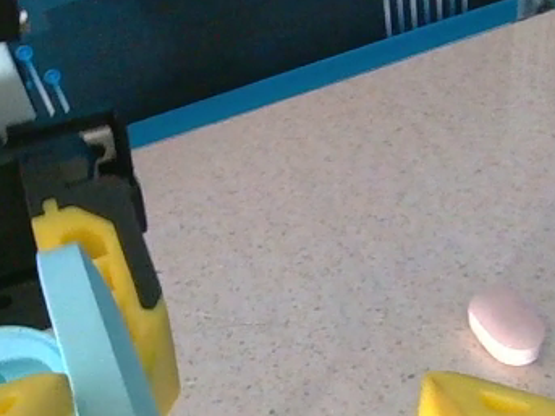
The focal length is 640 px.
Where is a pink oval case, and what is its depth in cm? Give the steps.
Pixel: (507, 327)
Edge pixels: (484, 348), (530, 303)
Size in the image = sqrt((530 - 484)^2 + (348 - 303)^2) = 64 px
Real size: about 4.7 cm
Depth = focal length * real size / size in the image = 640 * 4.7 / 64 = 47.0 cm
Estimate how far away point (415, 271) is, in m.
0.534
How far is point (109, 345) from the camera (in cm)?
10.1
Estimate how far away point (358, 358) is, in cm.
48.1
